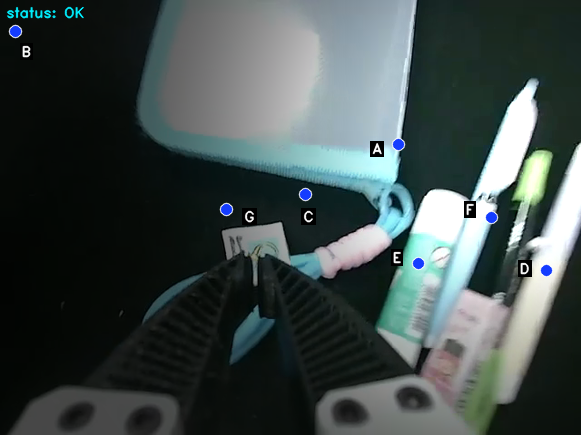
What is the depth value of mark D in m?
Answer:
The z-distance from the camera to mark D is 0.200 metres.
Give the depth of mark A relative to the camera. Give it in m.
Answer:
The distance from the camera to mark A is 0.213 metres.
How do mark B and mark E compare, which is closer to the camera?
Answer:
Of mark B and mark E, nearest the camera position is mark E.
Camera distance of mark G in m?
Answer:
From where the picture was taken, mark G is about 0.213 metres away.
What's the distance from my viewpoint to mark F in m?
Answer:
Relative to the camera, mark F sits at a depth of 0.214 metres.
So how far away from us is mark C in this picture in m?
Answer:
Looking through the camera, mark C is about 0.215 metres away.
